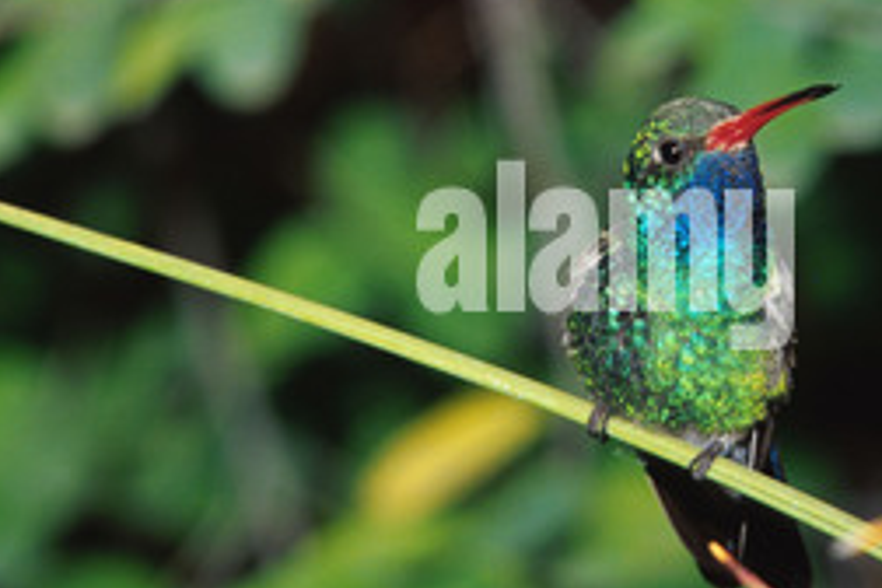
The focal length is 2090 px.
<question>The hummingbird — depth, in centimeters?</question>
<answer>33.1 centimetres</answer>
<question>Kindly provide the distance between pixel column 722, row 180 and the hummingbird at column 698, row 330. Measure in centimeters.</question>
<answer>2.5 centimetres</answer>
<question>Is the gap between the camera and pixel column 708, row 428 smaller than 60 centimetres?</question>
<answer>yes</answer>
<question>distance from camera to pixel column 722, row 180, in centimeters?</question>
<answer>32.3 centimetres</answer>
